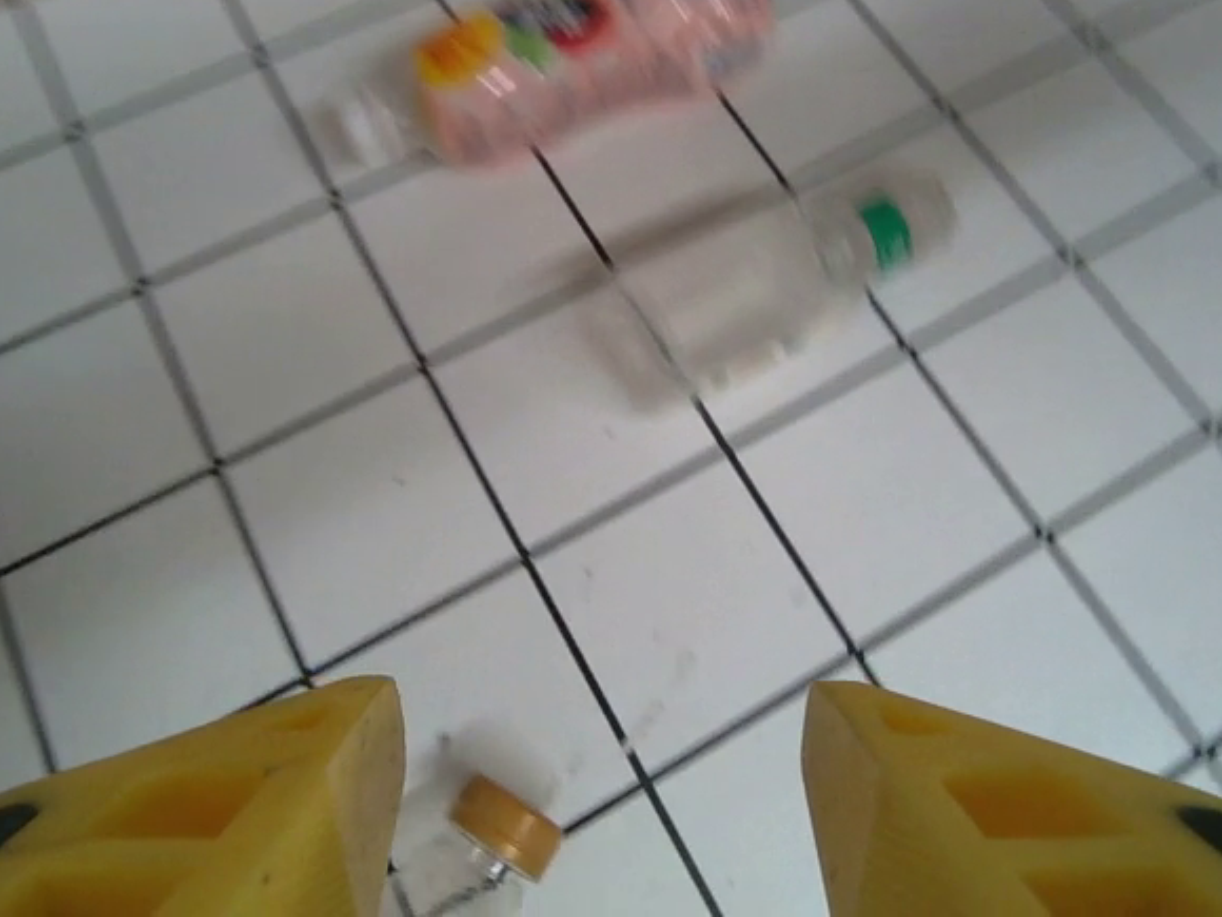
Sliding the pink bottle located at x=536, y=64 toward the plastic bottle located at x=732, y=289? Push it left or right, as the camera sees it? right
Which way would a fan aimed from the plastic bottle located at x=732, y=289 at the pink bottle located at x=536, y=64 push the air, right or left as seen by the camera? left
